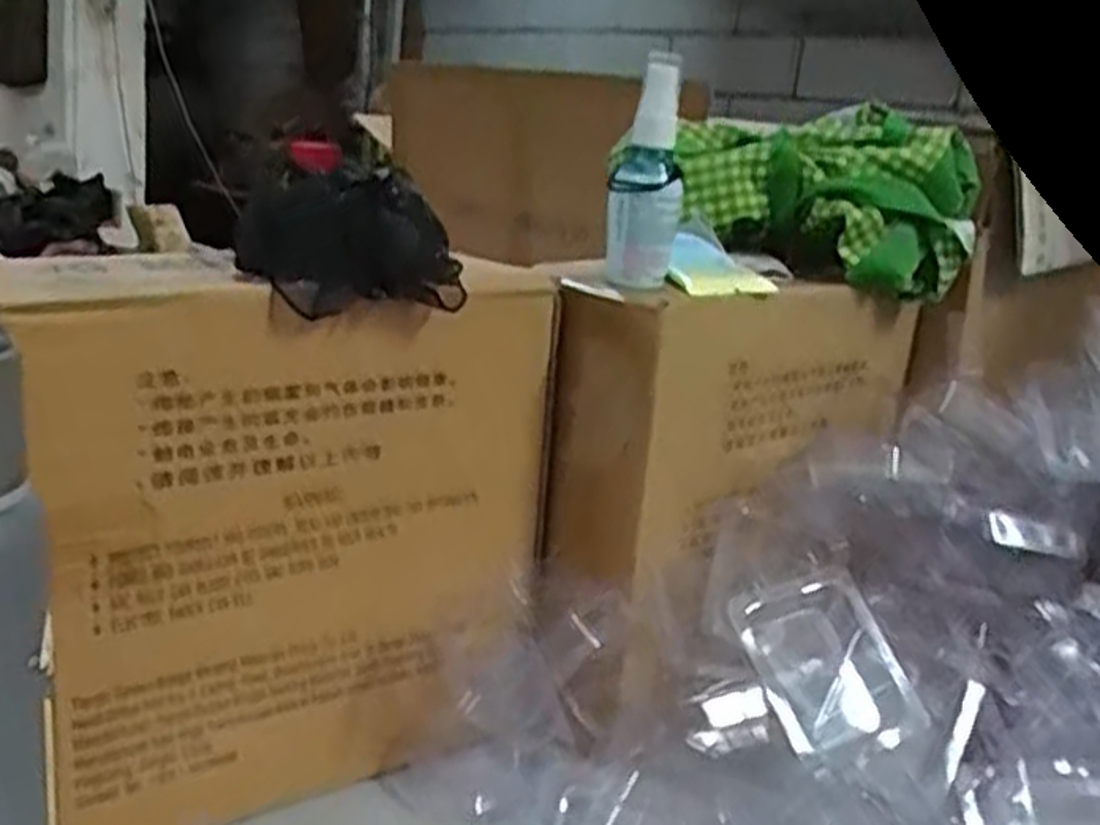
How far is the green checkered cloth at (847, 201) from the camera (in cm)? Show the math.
Endpoints: (677, 151), (974, 222)
True span ≈ 20.0 cm
Apparent span = √((974 - 677)² + (222 - 151)²) = 305 px
Focal length ≈ 1080 px
Depth = focal length · true span / apparent span = 1080 · 20.0 / 305 = 70.8 cm
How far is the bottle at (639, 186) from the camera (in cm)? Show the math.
Endpoints: (651, 51), (643, 291)
True span ≈ 12.8 cm
Apparent span = √((651 - 643)² + (291 - 51)²) = 240 px
Depth = focal length · true span / apparent span = 1080 · 12.8 / 240 = 57.6 cm
